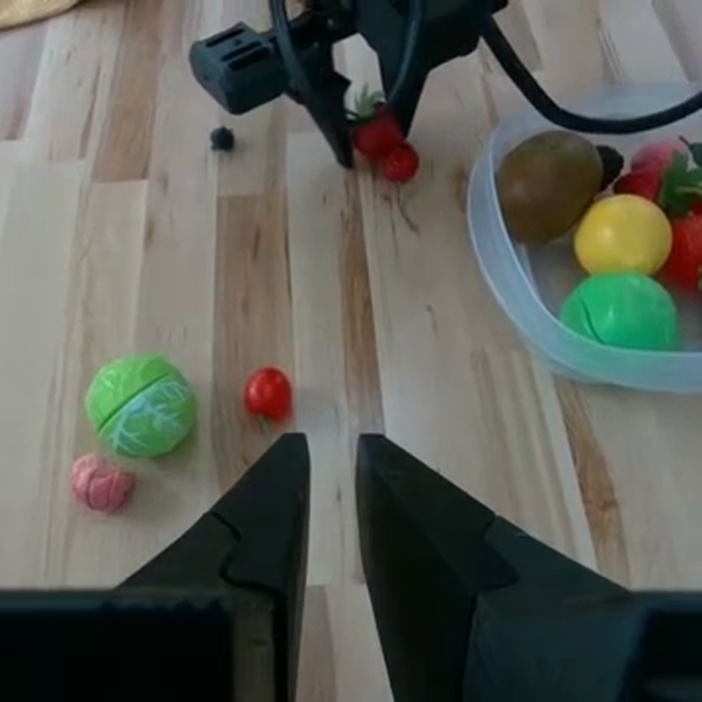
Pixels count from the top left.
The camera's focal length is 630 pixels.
Q: Which half of the frame is the better place to drop a tool that must not touch the green leafy ball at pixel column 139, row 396, left or right?
A: right
Q: If the kiwi and the green leafy ball are sorted by x with reverse=False, which ends up last, the green leafy ball or the kiwi?
A: the kiwi
